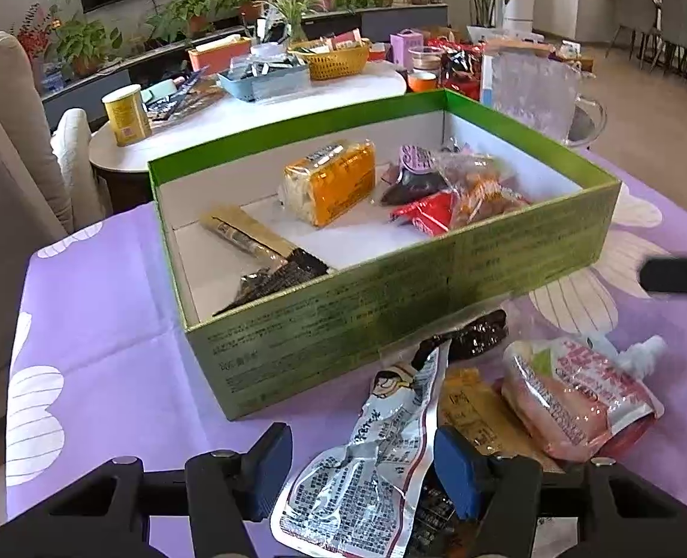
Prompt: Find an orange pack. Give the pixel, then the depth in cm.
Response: x=336, y=184, 33.0 centimeters

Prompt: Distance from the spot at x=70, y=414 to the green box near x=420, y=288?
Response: 21.4 centimeters

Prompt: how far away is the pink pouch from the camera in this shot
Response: 17.7 centimeters

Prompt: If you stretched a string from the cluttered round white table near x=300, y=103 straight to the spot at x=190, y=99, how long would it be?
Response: 28.6 centimeters

